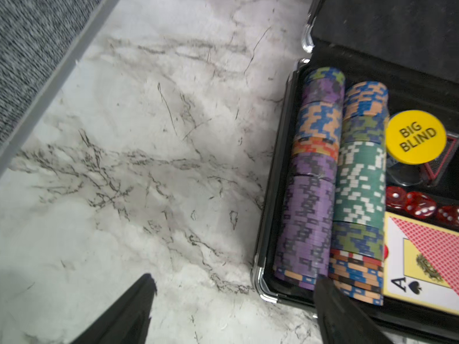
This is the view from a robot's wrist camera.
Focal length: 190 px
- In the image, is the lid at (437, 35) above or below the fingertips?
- above
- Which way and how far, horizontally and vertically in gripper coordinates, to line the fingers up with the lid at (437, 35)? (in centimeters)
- right by 20.1 cm, up by 11.3 cm
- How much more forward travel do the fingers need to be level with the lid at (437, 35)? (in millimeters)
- about 159 mm
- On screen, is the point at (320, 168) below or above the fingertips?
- above
